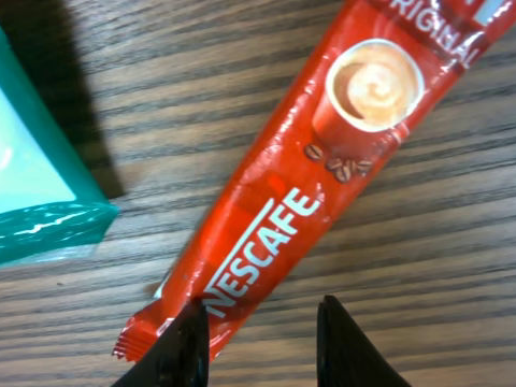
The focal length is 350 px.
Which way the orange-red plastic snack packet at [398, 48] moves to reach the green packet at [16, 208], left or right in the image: left.
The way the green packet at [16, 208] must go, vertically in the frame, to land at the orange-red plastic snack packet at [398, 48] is up.
